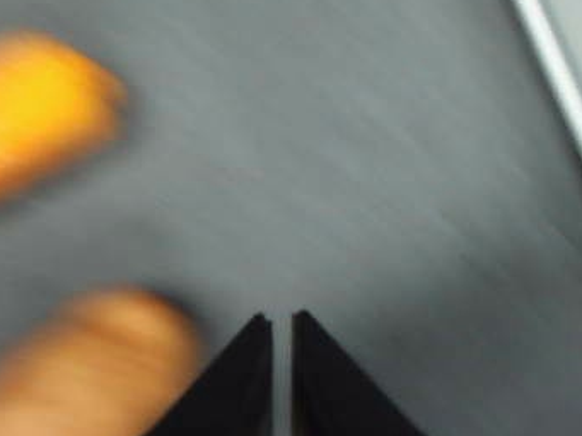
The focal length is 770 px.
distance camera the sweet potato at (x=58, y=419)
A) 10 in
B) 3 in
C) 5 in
A)
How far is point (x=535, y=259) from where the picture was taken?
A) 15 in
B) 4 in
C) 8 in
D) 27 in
A)
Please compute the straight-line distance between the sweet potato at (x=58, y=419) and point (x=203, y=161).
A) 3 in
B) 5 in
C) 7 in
B)
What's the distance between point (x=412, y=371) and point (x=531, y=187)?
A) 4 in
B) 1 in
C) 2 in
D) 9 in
A)
